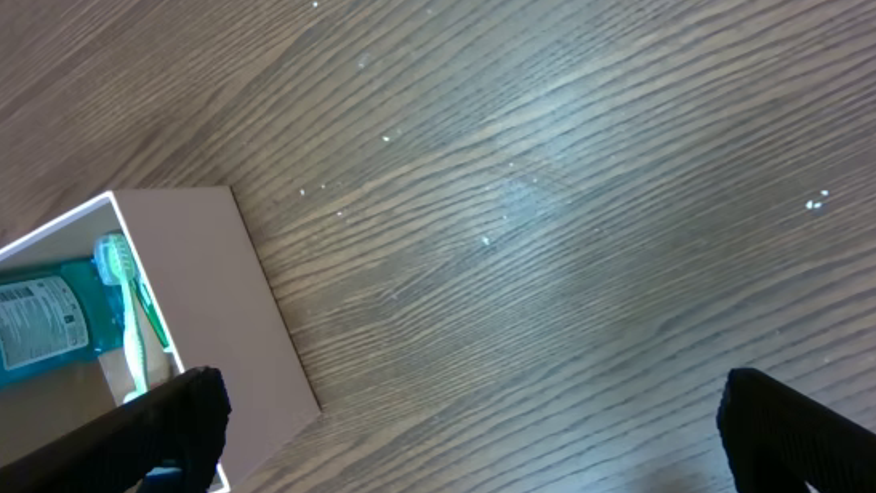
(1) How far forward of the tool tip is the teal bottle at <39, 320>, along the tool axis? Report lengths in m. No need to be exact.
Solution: 0.22 meters.
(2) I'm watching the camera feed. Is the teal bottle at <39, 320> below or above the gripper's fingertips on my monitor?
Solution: Above.
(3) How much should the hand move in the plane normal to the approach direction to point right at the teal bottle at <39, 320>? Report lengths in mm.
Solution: Left: 296 millimeters and down: 148 millimeters.
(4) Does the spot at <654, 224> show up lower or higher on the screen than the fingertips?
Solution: Higher.
